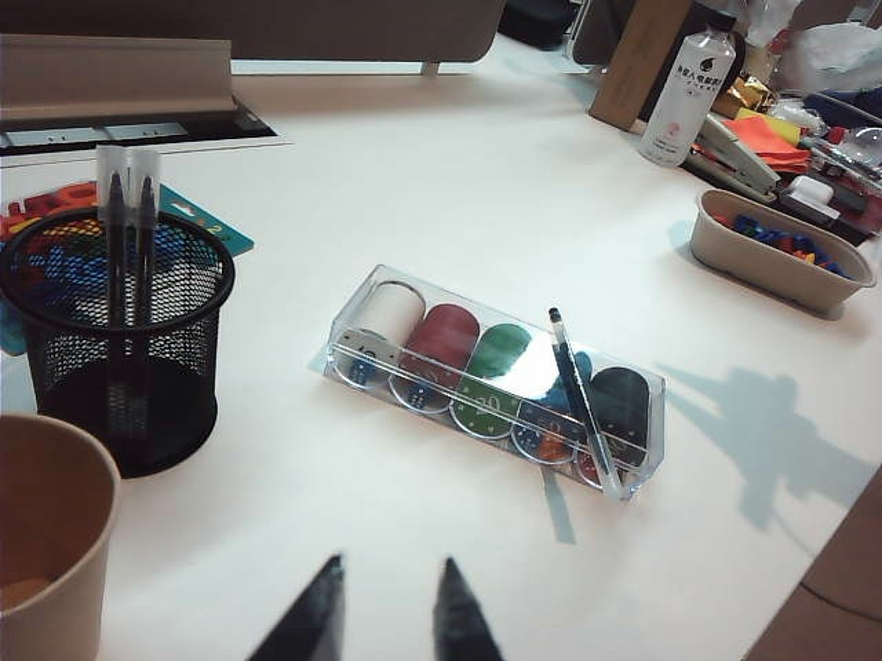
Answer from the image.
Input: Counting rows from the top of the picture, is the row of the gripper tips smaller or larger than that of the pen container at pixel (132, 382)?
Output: The row number is larger for the gripper tips.
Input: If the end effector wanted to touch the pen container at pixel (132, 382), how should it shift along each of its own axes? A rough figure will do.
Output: It's 13 centimeters left, 7 centimeters down and 16 centimeters forward in the gripper's frame.
